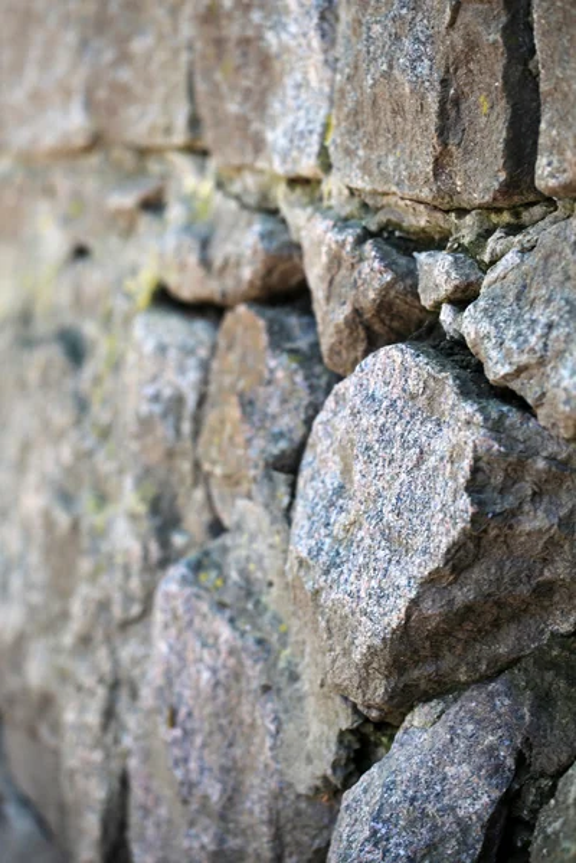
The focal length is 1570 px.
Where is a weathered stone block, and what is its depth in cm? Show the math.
Position in the image: (229, 719)
Edges: (223, 538), (238, 857)
Apparent size = sqrt((238 - 223)^2 + (857 - 538)^2) = 319 px
Physical size: about 27.0 cm
Distance from the camera = focal length * physical size / apparent size = 1570 * 27.0 / 319 = 132.9 cm
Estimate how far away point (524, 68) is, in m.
1.085
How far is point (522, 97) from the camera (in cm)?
108.6
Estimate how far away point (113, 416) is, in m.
1.603
